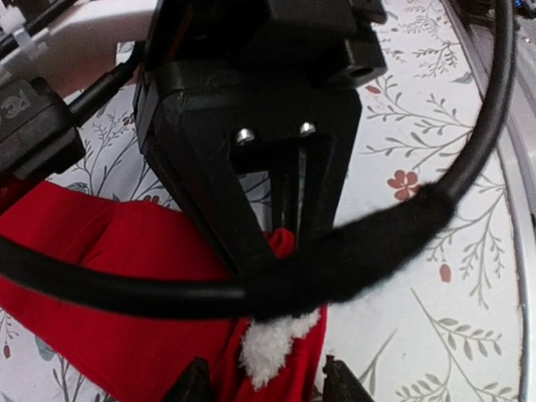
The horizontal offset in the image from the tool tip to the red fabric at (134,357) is 5.2 cm to the left.
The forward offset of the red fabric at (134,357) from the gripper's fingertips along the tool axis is 1.5 cm.
